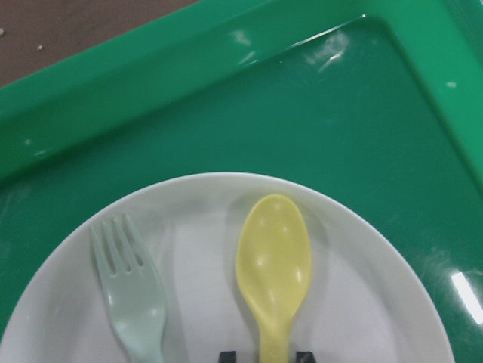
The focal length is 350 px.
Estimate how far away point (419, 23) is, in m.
0.172
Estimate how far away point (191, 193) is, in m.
0.154
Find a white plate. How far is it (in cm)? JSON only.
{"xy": [377, 303], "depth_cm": 15.3}
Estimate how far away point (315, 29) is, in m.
0.178
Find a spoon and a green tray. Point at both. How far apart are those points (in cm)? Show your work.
Spoon: at (272, 260), depth ≈ 15.1 cm
Green tray: at (227, 99), depth ≈ 17.7 cm
Gap in the image plane ≈ 7.8 cm
Depth gap = 17.7 - 15.1 = 2.6 cm
Total distance = √(gap in the image plane² + depth gap²) = √(7.8² + 2.6²) = 8.2 cm
